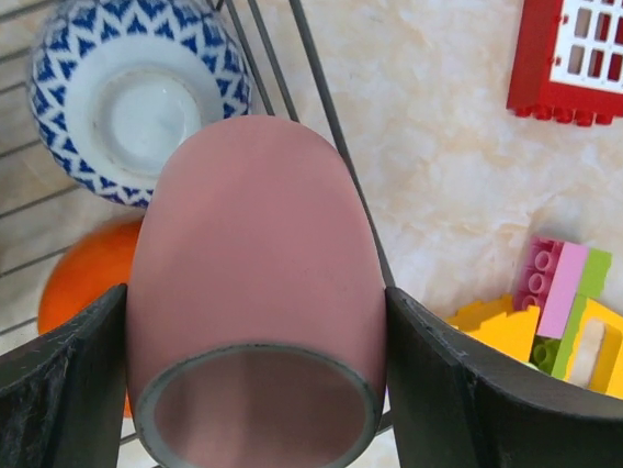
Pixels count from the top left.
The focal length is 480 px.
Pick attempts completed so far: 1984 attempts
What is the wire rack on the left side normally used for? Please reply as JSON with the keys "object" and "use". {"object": "wire rack", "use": "holding dishes while they dry"}
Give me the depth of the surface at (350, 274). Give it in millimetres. 119
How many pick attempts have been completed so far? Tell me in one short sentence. So far, 1984 pick attempts have been completed.
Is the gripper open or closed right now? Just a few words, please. Closed around an object
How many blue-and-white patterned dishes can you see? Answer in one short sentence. There is one blue-and-white patterned dish.
